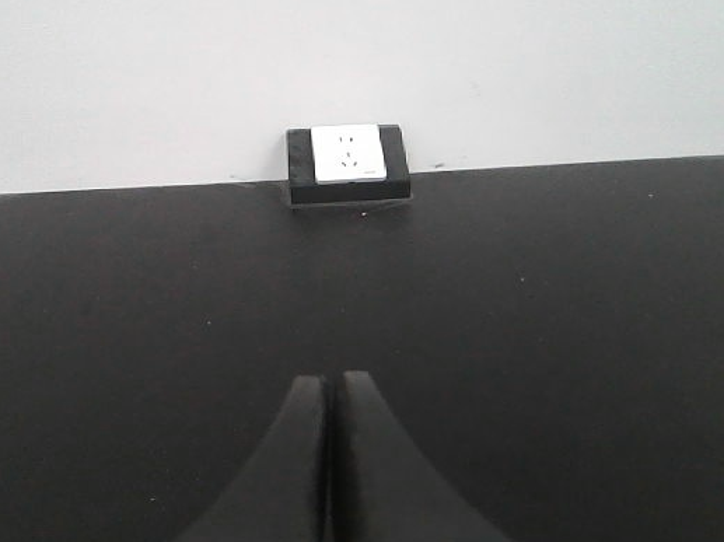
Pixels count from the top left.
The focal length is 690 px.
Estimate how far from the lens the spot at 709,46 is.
about 88.9 cm

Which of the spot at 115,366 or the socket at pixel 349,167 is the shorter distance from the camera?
the spot at 115,366

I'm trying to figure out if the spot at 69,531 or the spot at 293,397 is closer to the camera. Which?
the spot at 293,397

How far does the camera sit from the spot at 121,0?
about 76.4 cm

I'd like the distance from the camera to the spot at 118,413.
about 48.1 cm

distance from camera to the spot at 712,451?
about 45.2 cm

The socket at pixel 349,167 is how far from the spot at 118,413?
about 43.8 cm

